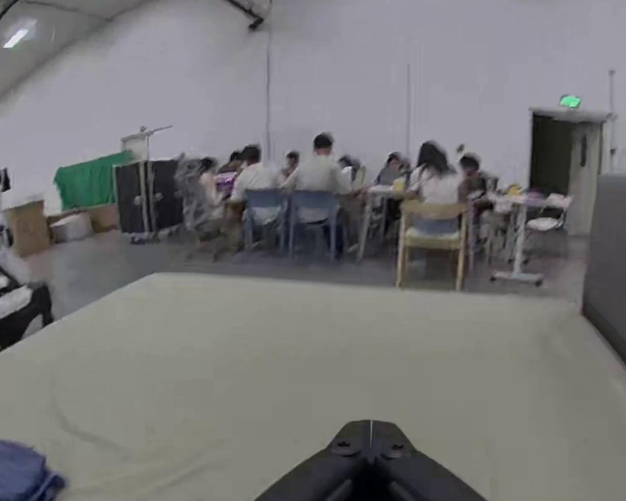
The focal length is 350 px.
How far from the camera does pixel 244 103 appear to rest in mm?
6494

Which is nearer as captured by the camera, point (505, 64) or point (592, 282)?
point (592, 282)

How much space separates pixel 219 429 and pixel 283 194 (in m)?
3.12

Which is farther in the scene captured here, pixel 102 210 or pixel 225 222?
pixel 102 210

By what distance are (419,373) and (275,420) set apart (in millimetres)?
360

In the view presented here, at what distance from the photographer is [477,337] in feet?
3.04

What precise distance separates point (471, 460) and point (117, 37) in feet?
34.13

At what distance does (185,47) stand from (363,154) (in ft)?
15.38

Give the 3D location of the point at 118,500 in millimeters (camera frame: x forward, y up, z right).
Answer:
(435, -400, -348)

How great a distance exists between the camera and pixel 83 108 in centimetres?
801.1

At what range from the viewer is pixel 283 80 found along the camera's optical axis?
6.13 m

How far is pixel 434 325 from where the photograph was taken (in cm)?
103.2

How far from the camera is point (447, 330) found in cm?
98.6

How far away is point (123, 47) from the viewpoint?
7.17m

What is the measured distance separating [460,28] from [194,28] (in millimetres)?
5357

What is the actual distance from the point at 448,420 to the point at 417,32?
6305mm

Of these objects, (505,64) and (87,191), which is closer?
(505,64)

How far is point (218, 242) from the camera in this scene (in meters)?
4.43

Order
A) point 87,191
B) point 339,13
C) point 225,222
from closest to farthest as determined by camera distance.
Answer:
1. point 225,222
2. point 339,13
3. point 87,191

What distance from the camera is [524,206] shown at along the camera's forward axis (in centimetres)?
261.1

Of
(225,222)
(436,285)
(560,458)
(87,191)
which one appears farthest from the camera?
(87,191)

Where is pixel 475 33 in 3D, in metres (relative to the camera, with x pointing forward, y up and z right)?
(4.819, 3.780, 2.576)

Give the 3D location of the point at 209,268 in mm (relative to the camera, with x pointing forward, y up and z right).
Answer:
(3753, -176, -1136)
